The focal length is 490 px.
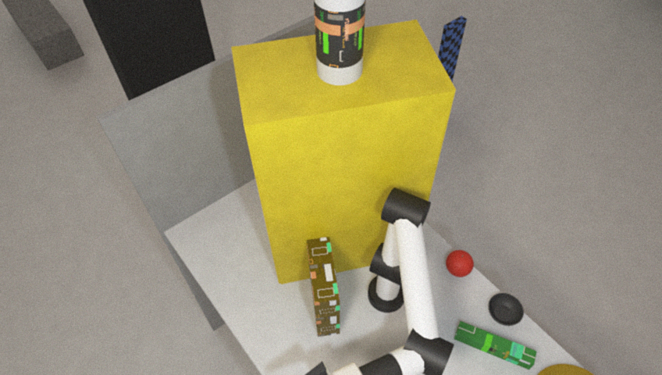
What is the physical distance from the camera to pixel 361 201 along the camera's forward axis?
112.6 cm

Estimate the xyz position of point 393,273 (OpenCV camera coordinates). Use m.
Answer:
(0.147, 0.200, 1.154)

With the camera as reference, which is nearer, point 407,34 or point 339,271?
point 407,34

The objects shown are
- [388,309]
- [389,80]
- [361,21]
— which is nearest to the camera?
[361,21]

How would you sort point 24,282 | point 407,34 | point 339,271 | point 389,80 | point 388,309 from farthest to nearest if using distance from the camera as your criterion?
point 24,282 → point 339,271 → point 388,309 → point 407,34 → point 389,80

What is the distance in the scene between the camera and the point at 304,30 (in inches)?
51.61

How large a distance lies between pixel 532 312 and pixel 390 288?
1.164 m

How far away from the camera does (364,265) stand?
1379 millimetres

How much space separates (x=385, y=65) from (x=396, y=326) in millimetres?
684

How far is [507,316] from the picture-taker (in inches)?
50.76

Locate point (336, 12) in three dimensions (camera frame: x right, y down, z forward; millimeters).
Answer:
(10, -285, 804)

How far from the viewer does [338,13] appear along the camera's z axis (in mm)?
805

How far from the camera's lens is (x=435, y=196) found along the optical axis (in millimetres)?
2490

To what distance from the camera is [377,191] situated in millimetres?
1112

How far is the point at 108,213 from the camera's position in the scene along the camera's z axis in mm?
2455

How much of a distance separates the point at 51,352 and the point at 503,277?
1.961 m

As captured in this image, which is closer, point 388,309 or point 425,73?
point 425,73

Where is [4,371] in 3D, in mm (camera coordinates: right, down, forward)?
(-1321, 744, 1992)

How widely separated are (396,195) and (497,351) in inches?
19.50

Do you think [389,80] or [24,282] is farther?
[24,282]

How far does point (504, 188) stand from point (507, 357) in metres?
1.442

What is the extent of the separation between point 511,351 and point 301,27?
0.974 metres

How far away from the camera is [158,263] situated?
228.0 centimetres
